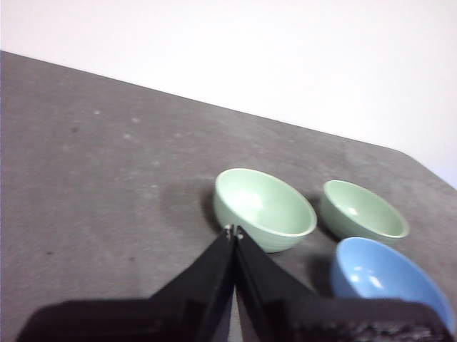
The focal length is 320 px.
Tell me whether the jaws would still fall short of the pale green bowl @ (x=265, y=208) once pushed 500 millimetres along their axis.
no
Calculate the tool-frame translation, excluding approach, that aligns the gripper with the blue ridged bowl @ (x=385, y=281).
7.8 inches to the right, then 8.4 inches down
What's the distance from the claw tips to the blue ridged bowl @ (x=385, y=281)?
14.7 inches
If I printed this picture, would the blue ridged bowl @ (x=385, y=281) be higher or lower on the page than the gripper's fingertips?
lower
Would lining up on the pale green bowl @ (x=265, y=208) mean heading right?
yes
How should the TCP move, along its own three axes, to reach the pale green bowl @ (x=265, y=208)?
1.8 inches to the right, then 5.6 inches down, then 12.1 inches forward
